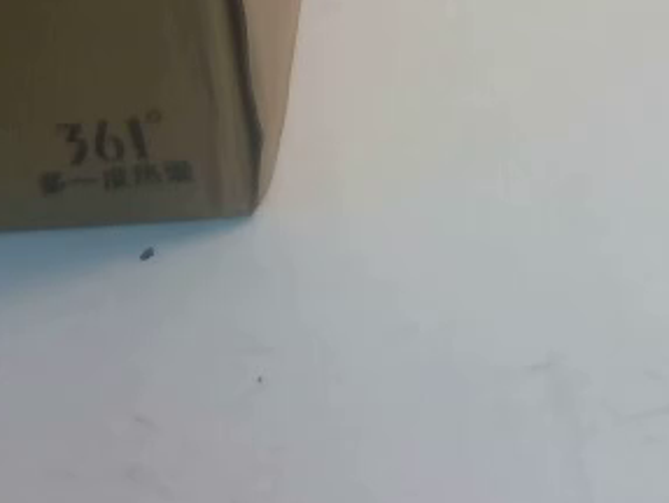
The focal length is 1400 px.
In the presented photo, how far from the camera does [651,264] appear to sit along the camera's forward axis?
322 mm

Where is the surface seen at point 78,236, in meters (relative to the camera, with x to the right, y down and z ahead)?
(-0.064, -0.004, 0.350)

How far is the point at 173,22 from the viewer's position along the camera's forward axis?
30.8 cm

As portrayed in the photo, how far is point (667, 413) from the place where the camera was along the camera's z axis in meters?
0.29

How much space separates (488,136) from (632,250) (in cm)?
5.6

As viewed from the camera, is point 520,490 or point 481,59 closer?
point 520,490

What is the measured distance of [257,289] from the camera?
0.33 m

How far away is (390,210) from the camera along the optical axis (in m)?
0.34

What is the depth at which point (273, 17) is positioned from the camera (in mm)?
354

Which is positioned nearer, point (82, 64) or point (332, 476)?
point (332, 476)

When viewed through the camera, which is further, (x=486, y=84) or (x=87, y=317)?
(x=486, y=84)

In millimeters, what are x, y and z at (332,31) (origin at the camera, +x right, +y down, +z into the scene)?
(-1, -64, 406)

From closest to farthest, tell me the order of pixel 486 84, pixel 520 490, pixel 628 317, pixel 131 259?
pixel 520 490 → pixel 628 317 → pixel 131 259 → pixel 486 84

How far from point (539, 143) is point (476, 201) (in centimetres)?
2.8

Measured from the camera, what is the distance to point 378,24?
407mm

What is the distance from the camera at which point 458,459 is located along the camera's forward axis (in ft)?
0.94

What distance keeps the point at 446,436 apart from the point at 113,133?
0.11 m

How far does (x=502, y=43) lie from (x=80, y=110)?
0.421ft

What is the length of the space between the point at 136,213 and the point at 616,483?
0.455 ft

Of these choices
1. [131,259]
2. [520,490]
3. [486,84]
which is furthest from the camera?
[486,84]

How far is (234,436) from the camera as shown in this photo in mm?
297

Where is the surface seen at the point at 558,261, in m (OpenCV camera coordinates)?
(0.052, 0.002, 0.326)

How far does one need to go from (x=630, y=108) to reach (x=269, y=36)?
98mm
